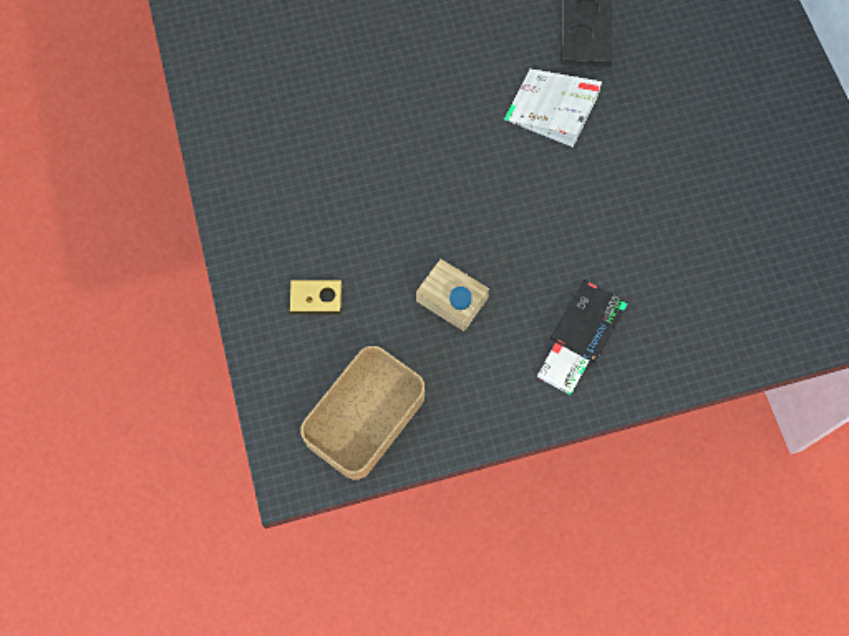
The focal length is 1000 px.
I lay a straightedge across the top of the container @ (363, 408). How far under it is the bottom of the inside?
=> 0.031 m
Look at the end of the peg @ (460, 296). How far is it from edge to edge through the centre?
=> 0.026 m
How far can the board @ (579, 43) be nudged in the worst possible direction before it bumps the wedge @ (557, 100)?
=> 0.024 m
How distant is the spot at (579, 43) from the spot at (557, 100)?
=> 0.100 m
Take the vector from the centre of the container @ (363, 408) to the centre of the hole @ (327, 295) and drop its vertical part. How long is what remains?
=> 0.153 m
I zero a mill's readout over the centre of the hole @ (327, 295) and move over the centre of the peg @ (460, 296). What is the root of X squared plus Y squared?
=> 0.159 m
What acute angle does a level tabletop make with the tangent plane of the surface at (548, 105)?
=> 18°
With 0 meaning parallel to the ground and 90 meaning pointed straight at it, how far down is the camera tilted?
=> 70°
